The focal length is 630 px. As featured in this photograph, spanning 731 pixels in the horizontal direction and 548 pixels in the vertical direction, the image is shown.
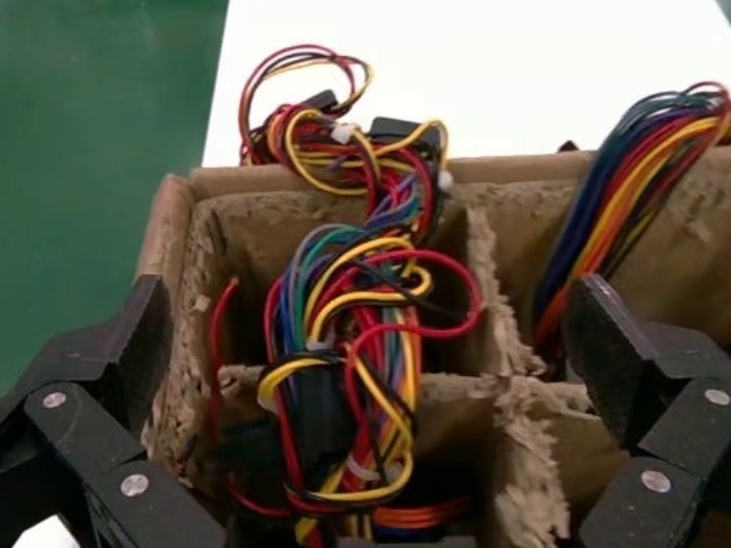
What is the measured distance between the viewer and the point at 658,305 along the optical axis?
0.925ft

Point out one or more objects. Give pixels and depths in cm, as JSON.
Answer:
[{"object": "power supply", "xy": [349, 381], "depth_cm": 16.6}]

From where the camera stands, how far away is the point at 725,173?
0.749 feet

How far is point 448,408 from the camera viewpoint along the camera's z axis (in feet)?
0.638

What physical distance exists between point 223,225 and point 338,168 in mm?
49

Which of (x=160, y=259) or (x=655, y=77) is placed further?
(x=655, y=77)

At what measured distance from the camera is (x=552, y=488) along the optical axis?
183 mm

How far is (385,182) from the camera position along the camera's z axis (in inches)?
7.72

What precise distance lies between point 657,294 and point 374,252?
6.16 inches

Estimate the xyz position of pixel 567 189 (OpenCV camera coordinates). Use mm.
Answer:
(72, -30, 228)

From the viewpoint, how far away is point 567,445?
20.3 cm

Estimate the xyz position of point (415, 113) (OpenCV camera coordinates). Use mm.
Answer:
(52, -171, 666)

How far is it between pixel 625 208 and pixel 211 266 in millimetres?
146

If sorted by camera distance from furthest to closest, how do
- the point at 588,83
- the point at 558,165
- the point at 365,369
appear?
the point at 588,83
the point at 558,165
the point at 365,369

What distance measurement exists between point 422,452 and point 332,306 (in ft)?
0.256

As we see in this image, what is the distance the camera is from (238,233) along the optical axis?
0.756 ft

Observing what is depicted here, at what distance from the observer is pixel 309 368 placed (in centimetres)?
16.7

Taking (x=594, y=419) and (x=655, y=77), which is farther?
(x=655, y=77)
